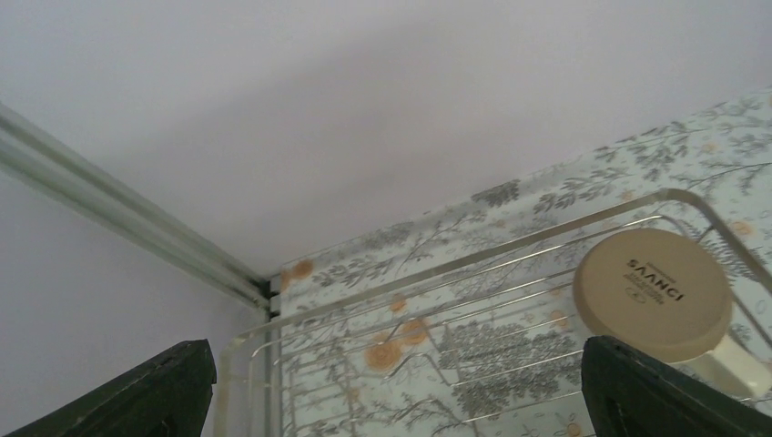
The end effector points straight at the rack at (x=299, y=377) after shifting 4.0 inches left and 10.6 inches down.
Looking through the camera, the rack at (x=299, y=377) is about 17.0 inches away.
